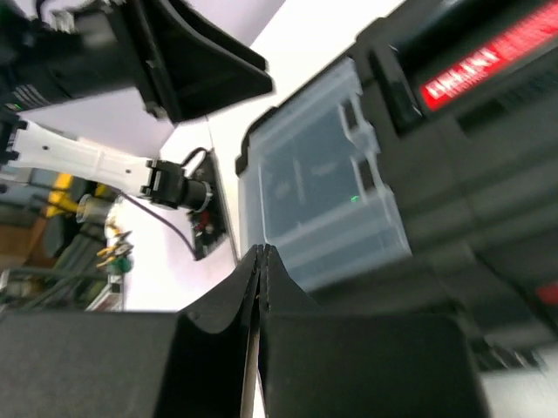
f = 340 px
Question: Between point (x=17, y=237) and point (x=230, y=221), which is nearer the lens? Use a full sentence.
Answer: Of point (x=230, y=221) and point (x=17, y=237), the lower depth value goes to point (x=230, y=221).

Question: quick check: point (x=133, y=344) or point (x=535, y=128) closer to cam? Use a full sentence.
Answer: Of point (x=535, y=128) and point (x=133, y=344), the one nearer the lens is point (x=133, y=344).

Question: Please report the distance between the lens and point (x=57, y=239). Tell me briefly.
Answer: The photo places point (x=57, y=239) at a depth of 2122 mm.

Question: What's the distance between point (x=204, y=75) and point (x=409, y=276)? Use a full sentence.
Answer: Measured point to point, point (x=204, y=75) and point (x=409, y=276) are 198 mm apart.

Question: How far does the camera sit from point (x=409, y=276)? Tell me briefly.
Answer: The camera depth at point (x=409, y=276) is 170 mm.

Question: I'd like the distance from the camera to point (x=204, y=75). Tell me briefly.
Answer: Point (x=204, y=75) has a depth from the camera of 252 mm.

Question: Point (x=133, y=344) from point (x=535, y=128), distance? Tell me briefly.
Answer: Point (x=133, y=344) and point (x=535, y=128) sit about 174 mm from each other.

